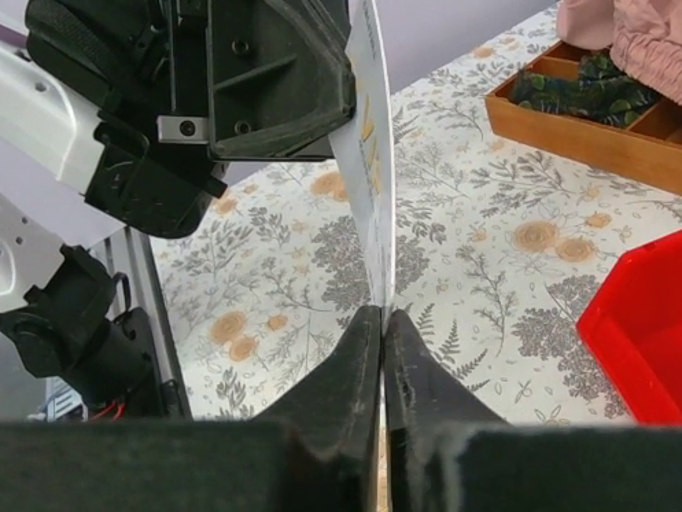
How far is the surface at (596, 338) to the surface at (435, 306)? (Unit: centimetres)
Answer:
About 15.1 cm
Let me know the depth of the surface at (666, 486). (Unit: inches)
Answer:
About 1.2 in
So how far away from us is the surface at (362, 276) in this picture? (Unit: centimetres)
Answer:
About 56.4 cm
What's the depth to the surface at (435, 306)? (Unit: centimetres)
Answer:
About 50.0 cm
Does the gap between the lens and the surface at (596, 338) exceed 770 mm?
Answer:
No
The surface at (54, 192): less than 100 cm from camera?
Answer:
Yes
